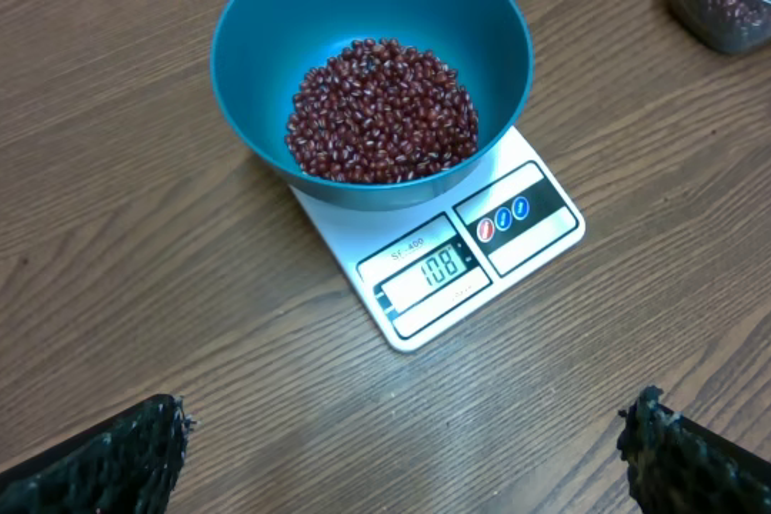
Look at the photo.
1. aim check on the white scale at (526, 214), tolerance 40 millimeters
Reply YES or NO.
NO
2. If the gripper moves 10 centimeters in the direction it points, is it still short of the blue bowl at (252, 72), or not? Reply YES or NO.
YES
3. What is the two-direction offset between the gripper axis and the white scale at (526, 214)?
right: 0.075 meters, then down: 0.036 meters
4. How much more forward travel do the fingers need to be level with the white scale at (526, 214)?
0.215 meters
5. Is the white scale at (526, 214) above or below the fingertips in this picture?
above
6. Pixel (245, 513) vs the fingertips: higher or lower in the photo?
lower
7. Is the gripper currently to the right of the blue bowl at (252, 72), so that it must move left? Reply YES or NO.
YES
